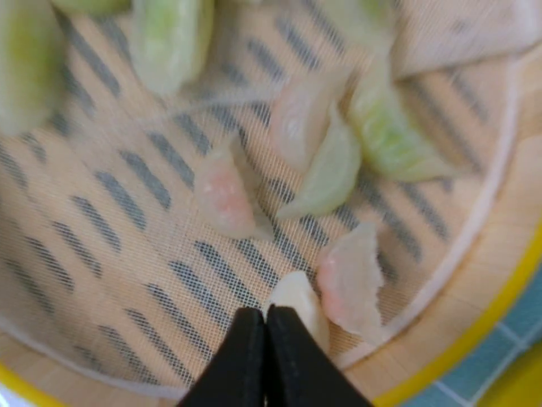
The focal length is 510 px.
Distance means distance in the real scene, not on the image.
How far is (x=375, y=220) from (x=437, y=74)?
6.4 centimetres

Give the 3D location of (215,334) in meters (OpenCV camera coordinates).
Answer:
(-0.024, 0.058, 0.223)

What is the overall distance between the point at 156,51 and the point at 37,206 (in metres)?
0.09

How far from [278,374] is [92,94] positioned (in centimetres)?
16.6

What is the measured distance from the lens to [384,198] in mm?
224

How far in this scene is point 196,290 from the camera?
0.22 metres

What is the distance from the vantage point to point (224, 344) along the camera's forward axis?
0.10m

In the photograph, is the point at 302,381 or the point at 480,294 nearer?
the point at 302,381

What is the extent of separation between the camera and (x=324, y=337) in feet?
0.69

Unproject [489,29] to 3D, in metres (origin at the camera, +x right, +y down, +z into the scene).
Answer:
(0.079, -0.063, 0.192)

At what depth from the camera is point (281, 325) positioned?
0.334 ft

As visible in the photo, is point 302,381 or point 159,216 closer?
point 302,381

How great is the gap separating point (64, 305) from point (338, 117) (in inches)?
5.62

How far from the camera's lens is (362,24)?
0.19 metres

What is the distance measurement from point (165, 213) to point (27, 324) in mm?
73

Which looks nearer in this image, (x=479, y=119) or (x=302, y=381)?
(x=302, y=381)

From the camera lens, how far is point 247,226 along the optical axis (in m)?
0.21

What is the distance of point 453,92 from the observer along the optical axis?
0.685ft

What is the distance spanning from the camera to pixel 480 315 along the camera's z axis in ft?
0.62

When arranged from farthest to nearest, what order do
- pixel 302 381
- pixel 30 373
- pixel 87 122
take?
pixel 87 122 > pixel 30 373 > pixel 302 381

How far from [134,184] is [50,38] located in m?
0.07

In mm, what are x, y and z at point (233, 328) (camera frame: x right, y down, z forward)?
(-8, 25, 102)

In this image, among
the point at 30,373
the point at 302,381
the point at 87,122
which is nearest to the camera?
the point at 302,381
